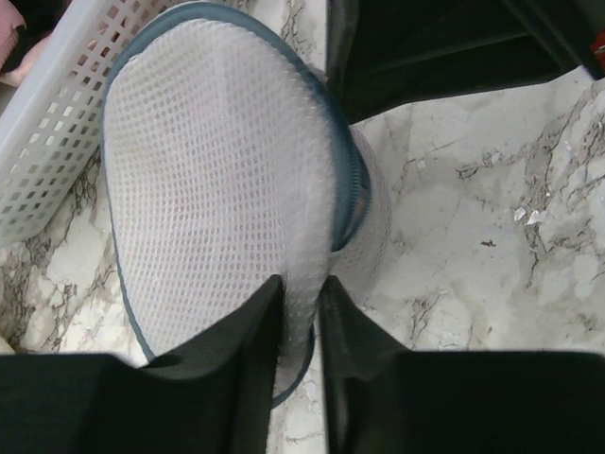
**Question:** For the white basket @ (42, 142), what's the left/right correction for the gripper? (Unit: inches) A rough figure will do.
**Answer:** 6 inches left

**Question:** how far forward along the gripper's axis is the white basket @ (42, 142) relative to the finger tips
(Unit: inches) A rough figure will do.
**Answer:** ~4 inches

